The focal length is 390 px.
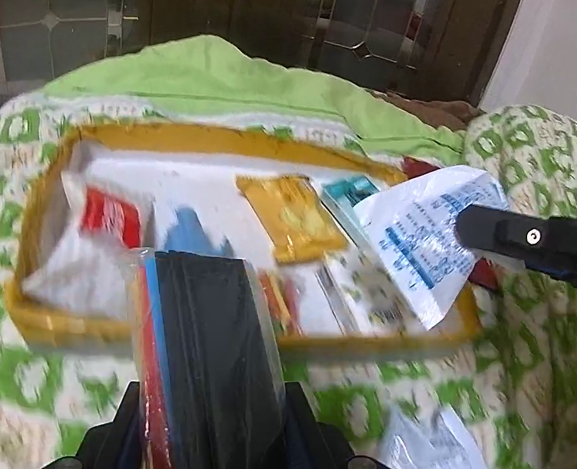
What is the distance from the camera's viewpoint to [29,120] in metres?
0.290

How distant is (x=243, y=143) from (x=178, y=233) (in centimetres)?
12.6

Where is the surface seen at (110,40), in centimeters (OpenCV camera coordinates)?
(-44.8, -55.1, 88.6)

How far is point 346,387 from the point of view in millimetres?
227

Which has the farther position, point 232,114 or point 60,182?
point 232,114

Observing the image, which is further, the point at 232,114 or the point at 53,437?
the point at 232,114

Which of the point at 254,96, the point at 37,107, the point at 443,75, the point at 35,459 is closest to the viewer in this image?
the point at 35,459

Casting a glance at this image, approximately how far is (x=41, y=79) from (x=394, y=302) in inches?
45.06

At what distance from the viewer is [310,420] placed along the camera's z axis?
0.093 metres

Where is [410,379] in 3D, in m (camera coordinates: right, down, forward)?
(0.087, 0.096, 0.247)

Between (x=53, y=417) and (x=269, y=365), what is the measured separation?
0.136 meters

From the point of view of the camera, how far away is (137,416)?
0.281ft

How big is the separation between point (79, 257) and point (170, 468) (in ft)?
0.453

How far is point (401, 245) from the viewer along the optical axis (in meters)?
0.179

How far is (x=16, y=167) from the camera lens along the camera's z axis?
0.275m

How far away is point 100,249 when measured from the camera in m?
0.186

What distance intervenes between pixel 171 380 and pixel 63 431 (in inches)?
4.75

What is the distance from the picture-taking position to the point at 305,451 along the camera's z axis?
0.264ft

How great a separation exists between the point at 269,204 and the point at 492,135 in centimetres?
32.7

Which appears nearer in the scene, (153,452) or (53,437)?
(153,452)

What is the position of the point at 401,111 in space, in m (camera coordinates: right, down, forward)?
(0.158, -0.169, 0.497)

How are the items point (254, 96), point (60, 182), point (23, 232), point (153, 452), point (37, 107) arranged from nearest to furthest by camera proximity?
1. point (153, 452)
2. point (23, 232)
3. point (60, 182)
4. point (37, 107)
5. point (254, 96)

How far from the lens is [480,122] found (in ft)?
1.506
